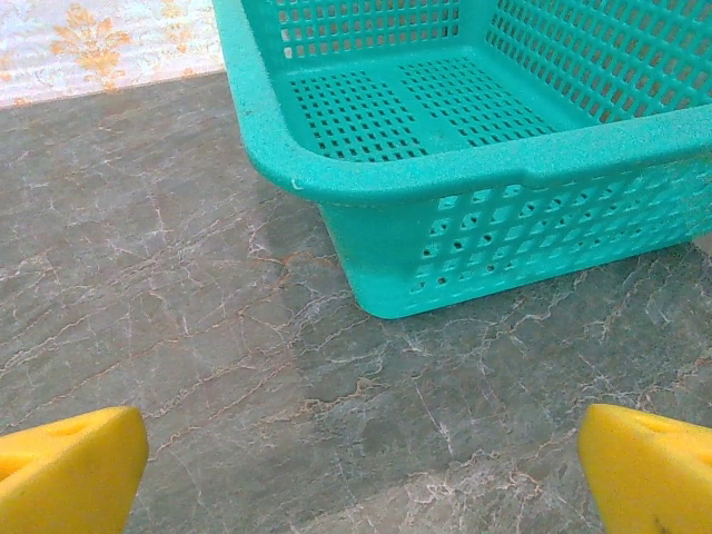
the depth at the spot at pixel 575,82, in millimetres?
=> 304 millimetres
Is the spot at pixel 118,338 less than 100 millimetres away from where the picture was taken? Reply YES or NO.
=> NO
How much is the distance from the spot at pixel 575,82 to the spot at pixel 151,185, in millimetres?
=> 298 millimetres
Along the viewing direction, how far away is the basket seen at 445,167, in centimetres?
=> 10.1 centimetres
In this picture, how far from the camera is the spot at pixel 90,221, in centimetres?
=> 25.6 centimetres
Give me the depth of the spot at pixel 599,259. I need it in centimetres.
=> 20.5 centimetres
